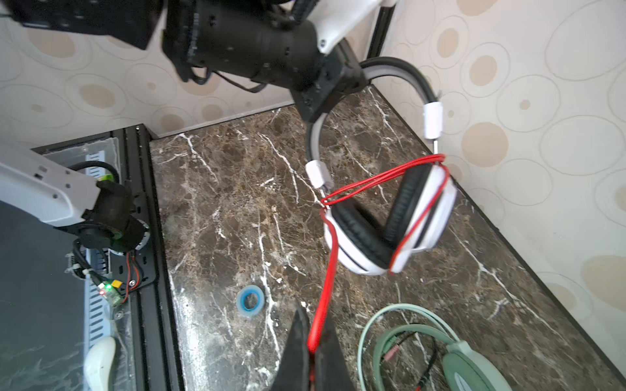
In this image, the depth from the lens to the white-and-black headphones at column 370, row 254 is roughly 23.4 cm.
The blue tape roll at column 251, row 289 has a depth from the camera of 40.7 cm.
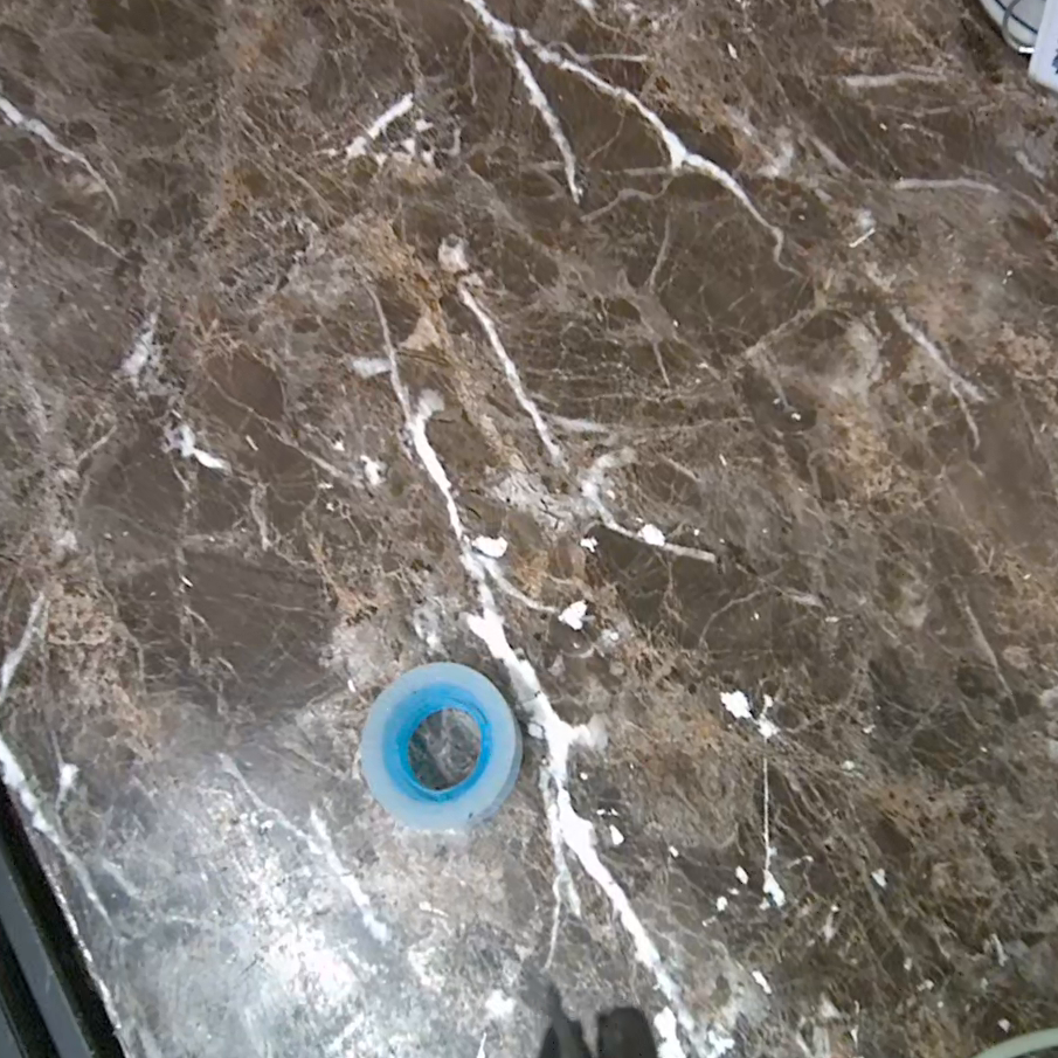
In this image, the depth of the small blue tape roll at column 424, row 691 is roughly 25.3 cm.
